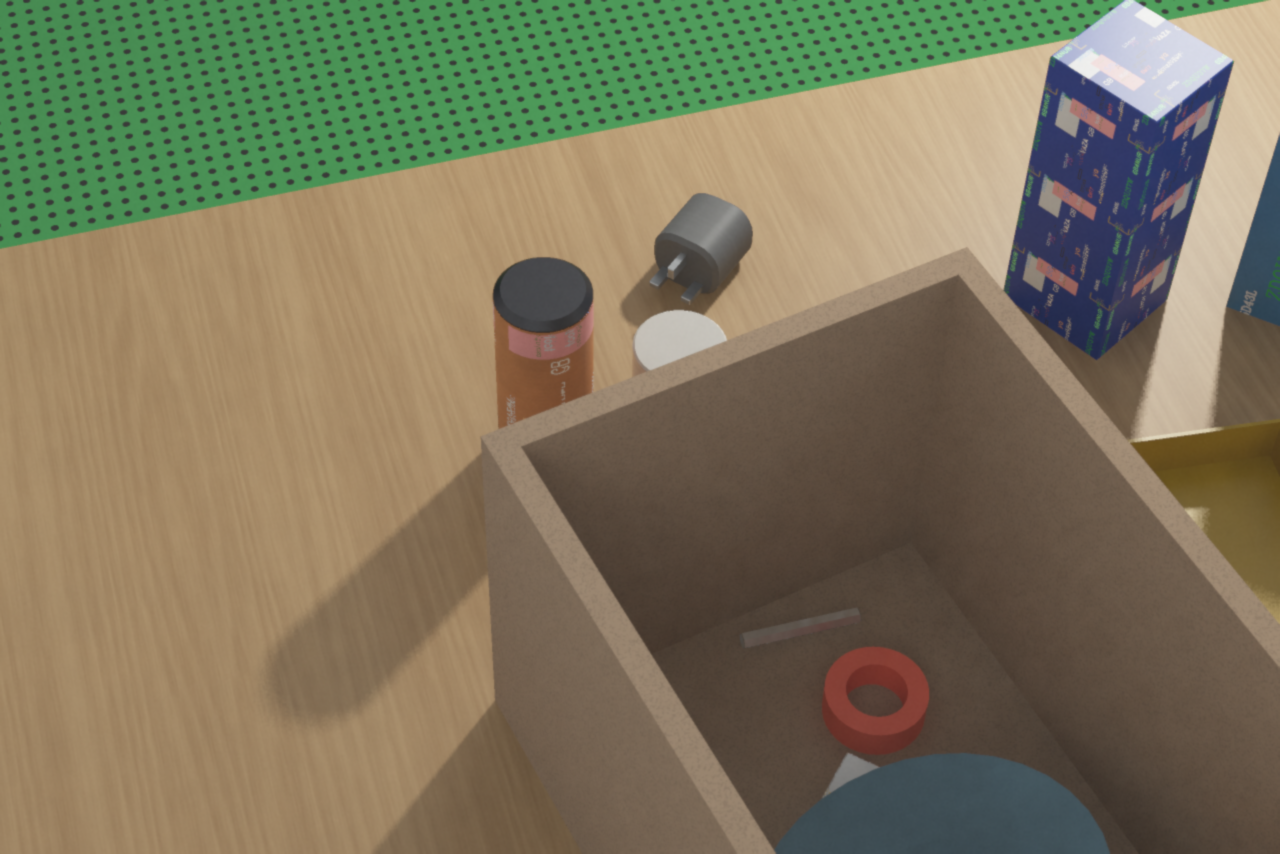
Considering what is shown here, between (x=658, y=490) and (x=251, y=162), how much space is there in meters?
1.290

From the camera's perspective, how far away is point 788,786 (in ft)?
4.008

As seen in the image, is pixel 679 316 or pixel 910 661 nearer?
pixel 910 661

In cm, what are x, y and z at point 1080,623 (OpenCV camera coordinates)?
(21.4, 9.5, 116.7)

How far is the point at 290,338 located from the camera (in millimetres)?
1409

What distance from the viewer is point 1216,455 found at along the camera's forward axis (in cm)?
135.3

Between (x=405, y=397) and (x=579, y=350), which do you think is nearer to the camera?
(x=579, y=350)

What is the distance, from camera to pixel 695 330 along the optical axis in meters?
1.329

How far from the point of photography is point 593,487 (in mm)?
1132

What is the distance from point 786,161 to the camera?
4.950 feet

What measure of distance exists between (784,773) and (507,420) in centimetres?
24.8

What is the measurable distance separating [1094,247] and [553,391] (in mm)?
321

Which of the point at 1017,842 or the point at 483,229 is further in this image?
the point at 483,229

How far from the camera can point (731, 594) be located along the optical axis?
1266 mm

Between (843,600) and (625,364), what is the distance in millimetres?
205

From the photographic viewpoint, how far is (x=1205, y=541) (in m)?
1.054

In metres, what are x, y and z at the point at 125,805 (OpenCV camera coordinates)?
(-0.259, 0.191, 1.212)
